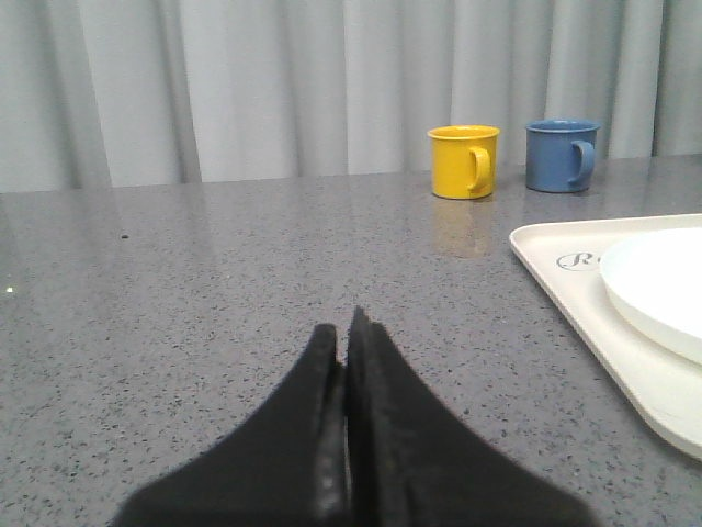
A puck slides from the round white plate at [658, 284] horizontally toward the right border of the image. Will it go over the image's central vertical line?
No
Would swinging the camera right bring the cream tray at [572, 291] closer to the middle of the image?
Yes
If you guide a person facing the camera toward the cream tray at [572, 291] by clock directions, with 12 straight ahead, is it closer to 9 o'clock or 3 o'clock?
9 o'clock
